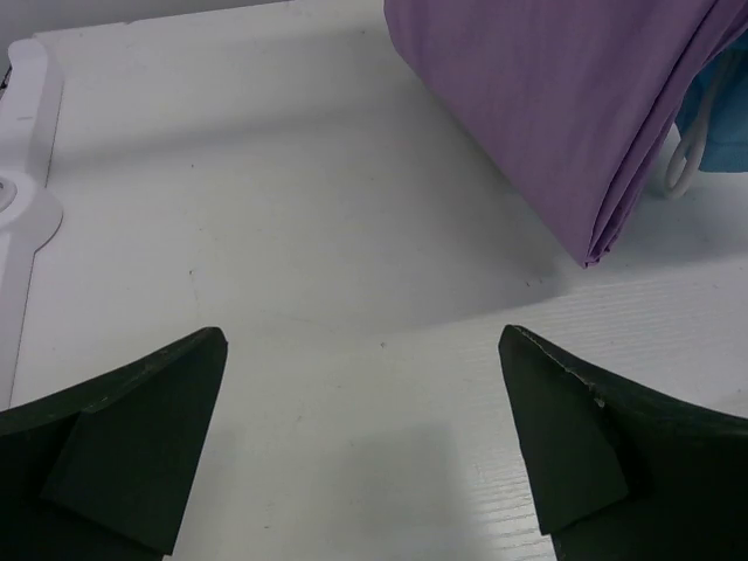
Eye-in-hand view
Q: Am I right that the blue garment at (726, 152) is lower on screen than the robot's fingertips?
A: no
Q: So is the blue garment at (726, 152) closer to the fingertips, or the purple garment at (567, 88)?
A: the purple garment
